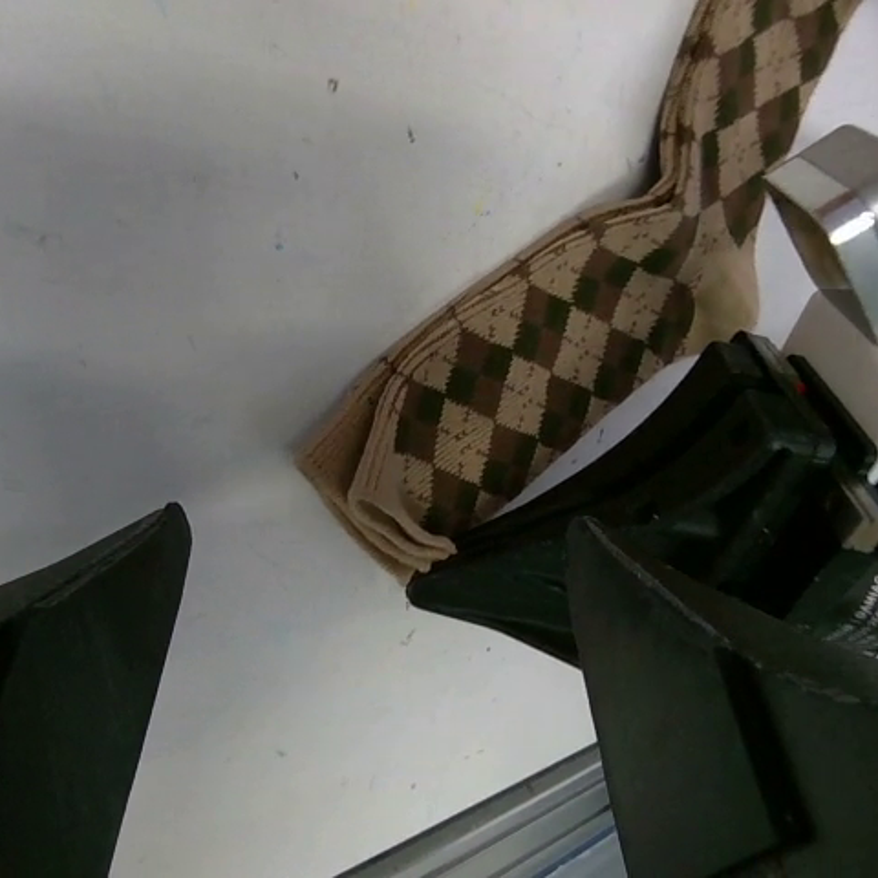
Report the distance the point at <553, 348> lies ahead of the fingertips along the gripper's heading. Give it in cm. 9.4 centimeters
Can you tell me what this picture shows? A dark robot gripper is at the cuff of diamond-patterned tan, brown and dark green sock fabric lying on a marked white surface, with another gripper's dark jaws in the foreground.
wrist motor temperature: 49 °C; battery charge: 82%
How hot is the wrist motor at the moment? The wrist motor is at 49 °C.
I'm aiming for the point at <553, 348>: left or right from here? right
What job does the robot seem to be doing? Handling or folding socks
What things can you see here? I can see patterned sock fabric, dark gripper jaws, a white surface with small marks, a metal rail and some shiny metal hardware.
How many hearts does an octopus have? An octopus has three hearts.
